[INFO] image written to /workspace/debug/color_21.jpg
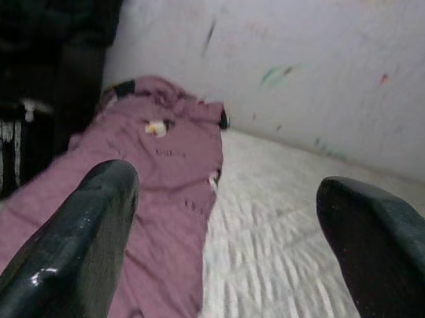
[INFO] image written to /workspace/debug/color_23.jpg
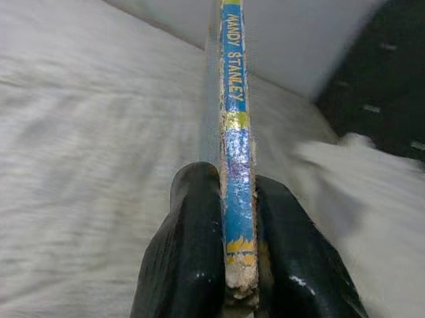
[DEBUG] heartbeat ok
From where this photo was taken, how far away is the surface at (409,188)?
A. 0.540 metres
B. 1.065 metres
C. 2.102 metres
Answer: A
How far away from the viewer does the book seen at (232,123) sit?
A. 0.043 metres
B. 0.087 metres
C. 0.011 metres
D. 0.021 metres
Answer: B
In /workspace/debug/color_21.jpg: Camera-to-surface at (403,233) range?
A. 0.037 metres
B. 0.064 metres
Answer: B
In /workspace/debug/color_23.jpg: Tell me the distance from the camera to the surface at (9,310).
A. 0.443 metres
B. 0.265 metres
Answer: B
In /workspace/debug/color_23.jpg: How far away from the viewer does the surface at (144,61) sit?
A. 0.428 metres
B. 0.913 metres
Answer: B
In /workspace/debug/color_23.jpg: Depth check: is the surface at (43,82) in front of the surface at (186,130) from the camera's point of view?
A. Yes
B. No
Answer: A
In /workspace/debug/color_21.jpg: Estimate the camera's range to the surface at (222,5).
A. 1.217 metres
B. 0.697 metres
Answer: A
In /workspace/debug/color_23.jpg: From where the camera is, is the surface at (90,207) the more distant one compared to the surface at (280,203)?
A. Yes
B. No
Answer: A
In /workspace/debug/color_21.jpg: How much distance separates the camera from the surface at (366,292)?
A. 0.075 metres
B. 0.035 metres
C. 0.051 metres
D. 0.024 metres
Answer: A
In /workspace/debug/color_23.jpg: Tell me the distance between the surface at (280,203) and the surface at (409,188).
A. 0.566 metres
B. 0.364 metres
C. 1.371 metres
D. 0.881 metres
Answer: A
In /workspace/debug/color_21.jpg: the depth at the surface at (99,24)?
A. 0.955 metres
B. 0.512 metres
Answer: A
